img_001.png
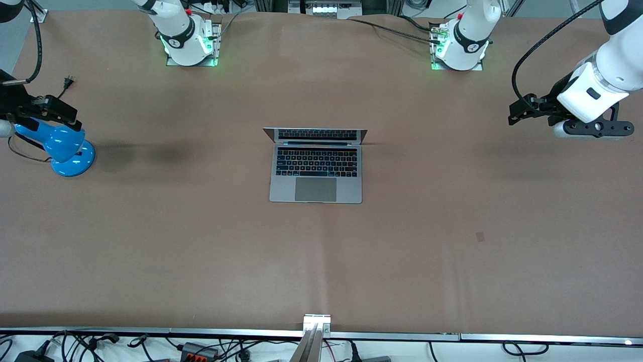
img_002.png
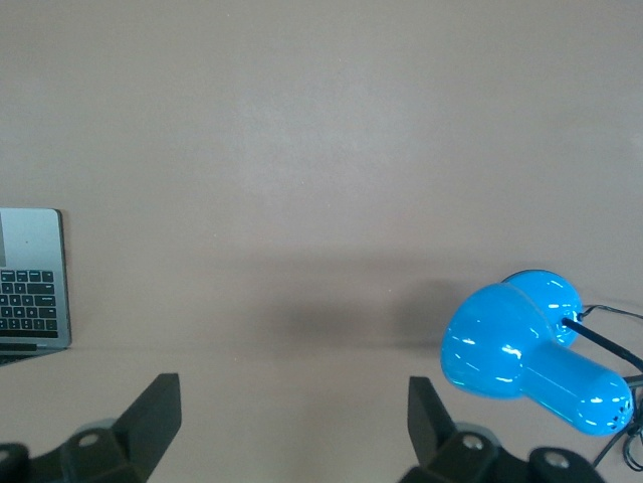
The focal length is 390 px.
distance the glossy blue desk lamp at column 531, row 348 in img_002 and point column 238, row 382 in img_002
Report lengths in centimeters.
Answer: About 43.0 centimetres, straight-line.
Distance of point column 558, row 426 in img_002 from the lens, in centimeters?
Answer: It's about 60.7 centimetres away.
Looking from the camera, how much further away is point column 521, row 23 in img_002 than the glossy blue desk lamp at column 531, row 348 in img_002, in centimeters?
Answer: 18.9 centimetres behind.
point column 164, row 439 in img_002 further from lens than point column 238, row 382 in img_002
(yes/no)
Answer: No.
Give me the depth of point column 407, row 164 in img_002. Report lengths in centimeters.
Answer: It's roughly 55.2 centimetres from the lens.
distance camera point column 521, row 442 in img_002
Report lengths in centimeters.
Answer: About 61.2 centimetres.
